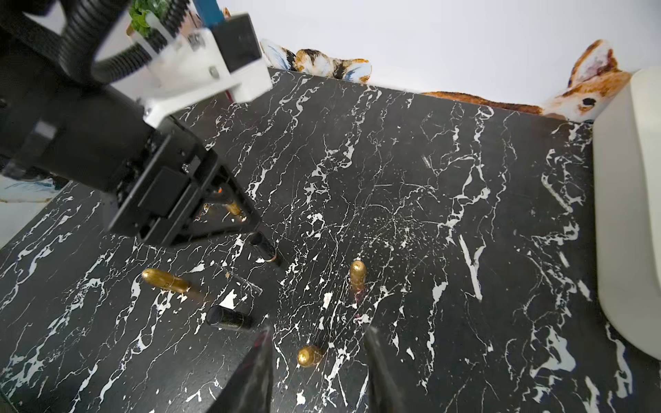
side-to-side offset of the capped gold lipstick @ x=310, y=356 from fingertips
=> 11 millimeters to the left.
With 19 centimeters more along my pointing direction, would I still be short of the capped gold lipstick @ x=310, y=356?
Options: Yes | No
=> No
